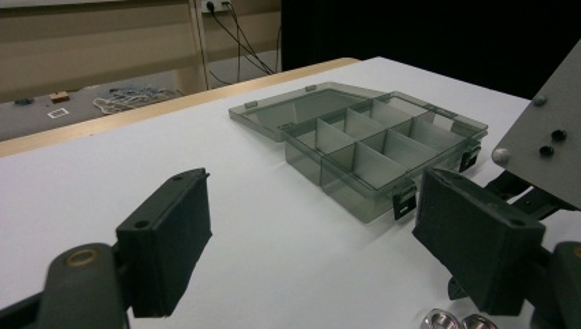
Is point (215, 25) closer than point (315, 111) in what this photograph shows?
No

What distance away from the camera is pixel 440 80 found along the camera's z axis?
0.570 m

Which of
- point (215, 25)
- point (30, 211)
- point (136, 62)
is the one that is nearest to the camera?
point (30, 211)

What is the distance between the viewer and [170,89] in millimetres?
2229

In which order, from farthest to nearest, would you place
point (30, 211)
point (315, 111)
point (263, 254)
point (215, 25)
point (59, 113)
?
point (59, 113) > point (215, 25) > point (315, 111) > point (30, 211) > point (263, 254)

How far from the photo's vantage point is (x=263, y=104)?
46.5 centimetres

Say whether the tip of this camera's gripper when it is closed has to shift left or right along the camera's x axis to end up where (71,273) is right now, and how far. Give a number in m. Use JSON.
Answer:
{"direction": "left", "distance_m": 0.050}

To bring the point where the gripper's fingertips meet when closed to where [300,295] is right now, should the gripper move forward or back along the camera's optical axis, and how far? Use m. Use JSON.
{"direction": "forward", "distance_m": 0.097}

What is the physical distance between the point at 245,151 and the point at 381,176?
0.533 feet

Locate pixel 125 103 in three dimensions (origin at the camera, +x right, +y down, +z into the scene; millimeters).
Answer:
(-1133, -420, 2030)

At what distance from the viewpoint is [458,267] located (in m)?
0.083

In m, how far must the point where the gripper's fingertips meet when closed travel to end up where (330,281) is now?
0.134

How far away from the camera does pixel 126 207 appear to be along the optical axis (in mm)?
280

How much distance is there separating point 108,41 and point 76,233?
1.534m

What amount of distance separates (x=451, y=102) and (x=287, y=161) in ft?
1.059

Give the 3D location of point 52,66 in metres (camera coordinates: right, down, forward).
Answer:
(-1.099, -0.454, 1.363)

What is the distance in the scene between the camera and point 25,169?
0.327m

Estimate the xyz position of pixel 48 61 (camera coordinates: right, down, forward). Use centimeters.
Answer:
(-110.5, -47.4, 134.8)

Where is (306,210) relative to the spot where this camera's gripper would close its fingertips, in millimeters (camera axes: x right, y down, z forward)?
(5, 36, 168)

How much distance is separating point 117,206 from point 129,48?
152.6 cm

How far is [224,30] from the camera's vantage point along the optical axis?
172.4cm

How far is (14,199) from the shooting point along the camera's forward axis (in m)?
0.287

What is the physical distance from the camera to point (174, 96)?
6.897 feet

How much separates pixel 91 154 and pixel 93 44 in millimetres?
1391

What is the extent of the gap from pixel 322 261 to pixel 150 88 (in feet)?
7.761

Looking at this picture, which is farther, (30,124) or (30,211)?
(30,124)

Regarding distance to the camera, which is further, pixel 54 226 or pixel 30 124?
pixel 30 124
